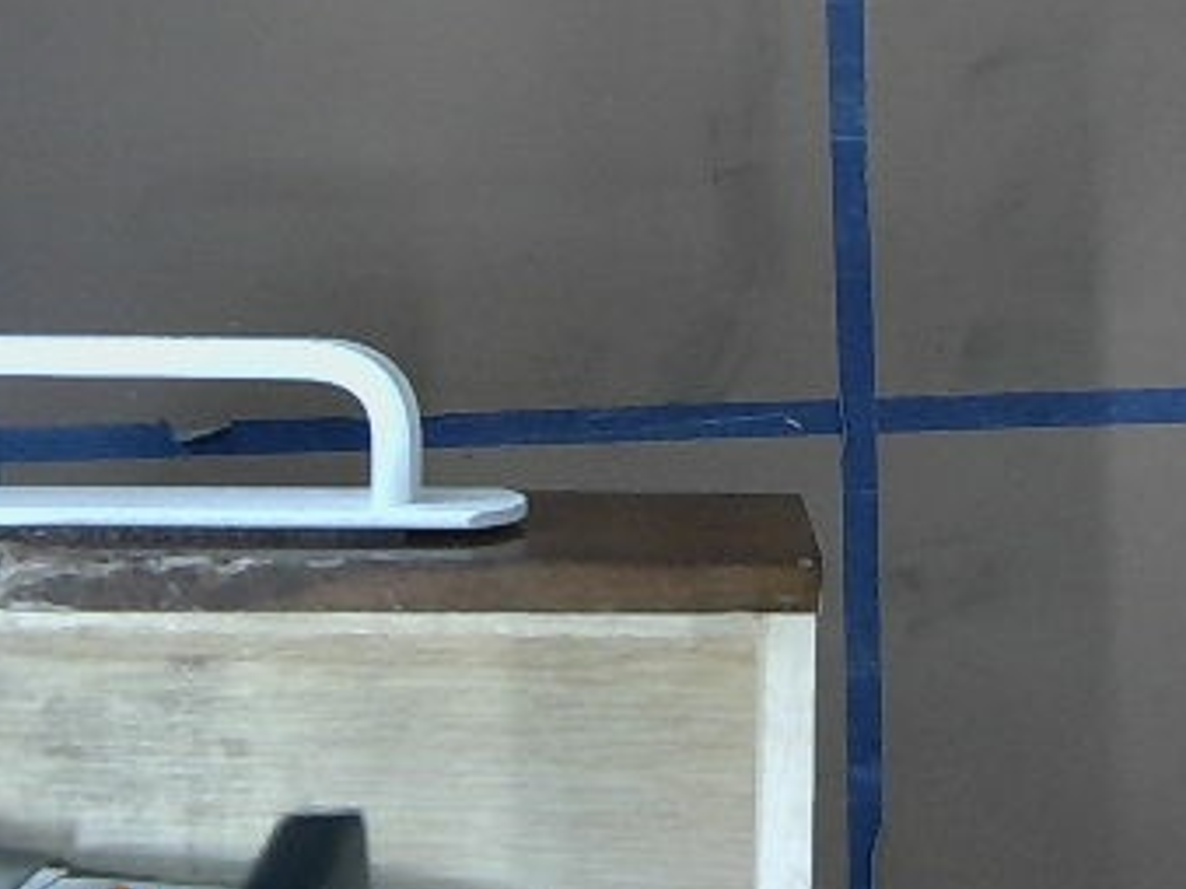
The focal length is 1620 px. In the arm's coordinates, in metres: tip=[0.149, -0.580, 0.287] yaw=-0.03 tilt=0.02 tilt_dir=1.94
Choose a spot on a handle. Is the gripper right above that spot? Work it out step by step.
Handle: pixel (348, 365)
Going straight down, the gripper lands at: (788, 376)
Error right in the picture ~ -0.086 m
Error up in the picture ~ 0.025 m
Picture right, in the arm's axes = (cos(yaw), sin(yaw)) = (cos(-0.03), sin(-0.03)) = (1.000, -0.030)
Picture up, in the arm's axes = (-sin(yaw), cos(yaw)) = (0.030, 1.000)
Move = error right * picture right + error up * picture up = -0.086 * (1.000, -0.030) + 0.025 * (0.030, 1.000) = (-0.085, 0.028) m
New position = tip + move = (0.149, -0.580) + (-0.085, 0.028) = (0.064, -0.552) m
Length of the move = sqrt((-0.085)**2 + 0.028**2) = 0.089 m
Lined up (within 0.02 m)? 0.089 >= 0.02, so no
